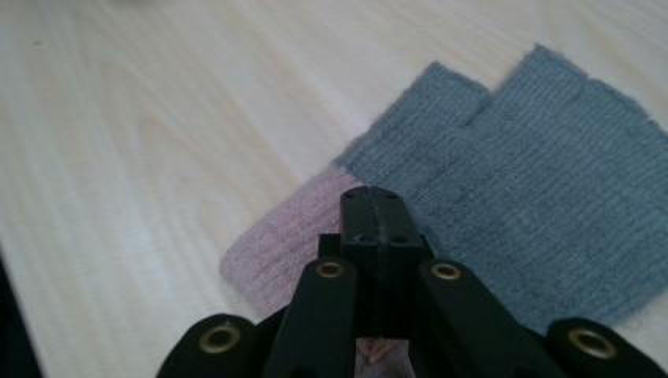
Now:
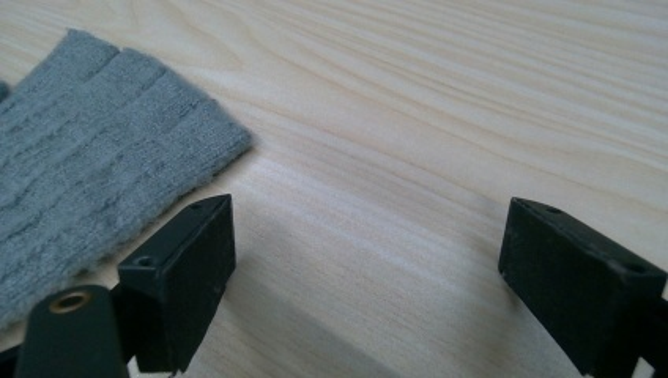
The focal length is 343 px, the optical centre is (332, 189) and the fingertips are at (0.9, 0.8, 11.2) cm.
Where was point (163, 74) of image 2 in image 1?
[649, 126]
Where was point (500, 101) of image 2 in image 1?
out of view
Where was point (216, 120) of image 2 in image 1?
out of view
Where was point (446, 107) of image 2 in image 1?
out of view
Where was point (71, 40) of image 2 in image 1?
[542, 57]
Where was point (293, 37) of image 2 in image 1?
out of view
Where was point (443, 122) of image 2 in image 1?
out of view
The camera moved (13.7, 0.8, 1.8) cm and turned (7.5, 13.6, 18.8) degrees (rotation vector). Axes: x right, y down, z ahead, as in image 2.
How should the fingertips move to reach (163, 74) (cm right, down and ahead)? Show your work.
In image 1: (649, 126)
Lens distortion: small
Without the rotation = (649, 126) rotated by (-7.5, -13.6, -18.8) degrees = (496, 108)
Parallax in x = 496 - 163 = 333 px
Pixels from centre = 496 - 332 = 164 px
Depth = (focal length · move right - pixels from centre · move ahead) / parallax = (343 · 13.7 - 164 · 1.8) / 333 = (4699.1 - 295.2) / 333 = 4403.9 / 333 = 13.2 cm
Right of the camera = (x - centre x) · depth / focal length = (163 - 332) · 13.2 / 343 = -6.5 cm
Down from the camera = (y - centre y) · depth / focal length = (74 - 189) · 13.2 / 343 = -4.4 cm
Offset = (right, down, depth) - fingertips = (-6.5, -4.4, 13.2) - (0.9, 0.8, 11.2) = (-7.4, -5.2, 2.0) cm
Is that point where the fingertips would close? no
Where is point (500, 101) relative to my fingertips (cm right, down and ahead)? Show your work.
In image 1: out of view, so can't triangulate
Depth ≈ 13.4 cm
Right of the camera = (x - centre x) · depth / focal length = (500 - 332) · 13.4 / 343 = 6.6 cm
Down from the camera = (y - centre y) · depth / focal length = (101 - 189) · 13.4 / 343 = -3.4 cm
Offset = (right, down, depth) - fingertips = (6.6, -3.4, 13.4) - (0.9, 0.8, 11.2) = (5.7, -4.2, 2.2) cm
Is that point where the fingertips would close? no
